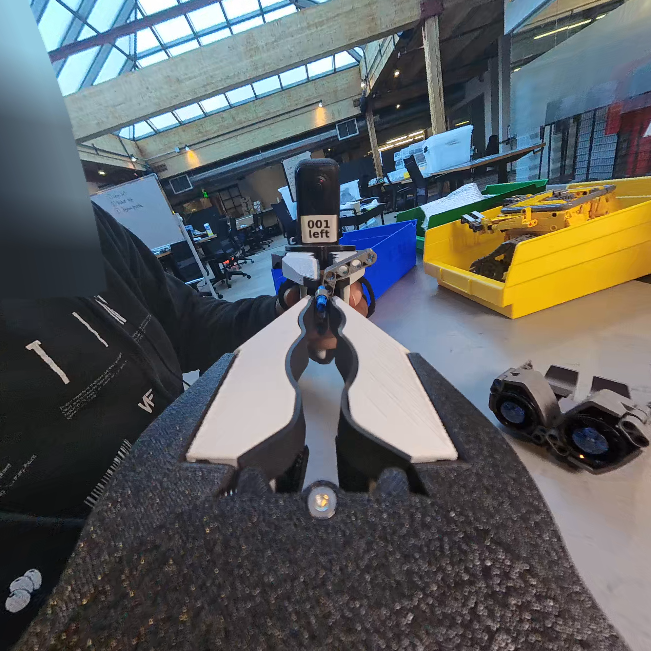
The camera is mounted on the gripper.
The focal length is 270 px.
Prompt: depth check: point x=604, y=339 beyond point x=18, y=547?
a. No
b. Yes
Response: b

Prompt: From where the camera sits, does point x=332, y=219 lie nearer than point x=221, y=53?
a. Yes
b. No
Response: a

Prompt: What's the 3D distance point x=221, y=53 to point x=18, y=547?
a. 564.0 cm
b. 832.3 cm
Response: a

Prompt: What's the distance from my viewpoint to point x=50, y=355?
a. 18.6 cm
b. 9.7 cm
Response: a

